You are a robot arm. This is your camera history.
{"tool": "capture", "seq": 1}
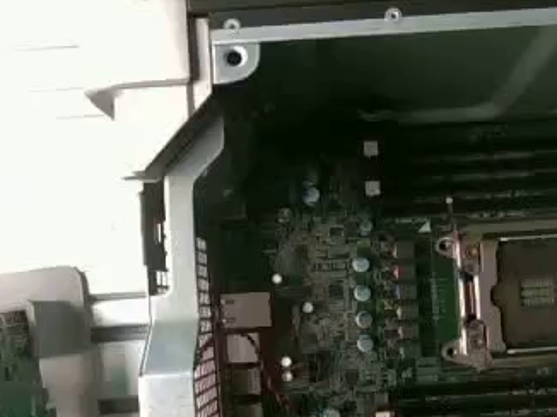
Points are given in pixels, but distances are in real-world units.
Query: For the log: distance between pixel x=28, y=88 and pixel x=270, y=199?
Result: Approx. 0.155 m
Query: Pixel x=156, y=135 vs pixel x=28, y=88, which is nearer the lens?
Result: Pixel x=156, y=135
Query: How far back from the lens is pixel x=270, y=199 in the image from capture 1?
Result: Approx. 0.363 m
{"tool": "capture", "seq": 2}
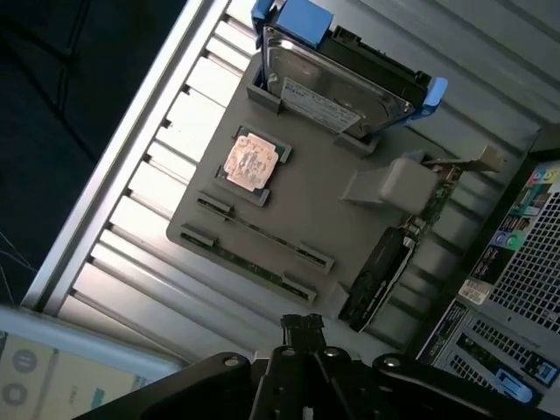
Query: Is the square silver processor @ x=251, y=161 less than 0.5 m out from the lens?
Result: Yes
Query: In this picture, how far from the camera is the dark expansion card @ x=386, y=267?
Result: Approx. 0.282 m
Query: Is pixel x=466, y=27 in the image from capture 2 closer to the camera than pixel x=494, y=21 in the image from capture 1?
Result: No
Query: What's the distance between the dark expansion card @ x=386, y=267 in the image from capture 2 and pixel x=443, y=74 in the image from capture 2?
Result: Approx. 0.213 m
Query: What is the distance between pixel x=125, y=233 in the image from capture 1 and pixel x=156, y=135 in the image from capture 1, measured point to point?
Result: Approx. 0.177 m
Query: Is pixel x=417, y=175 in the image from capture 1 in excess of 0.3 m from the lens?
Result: Yes
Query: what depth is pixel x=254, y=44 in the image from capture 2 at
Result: Approx. 0.341 m
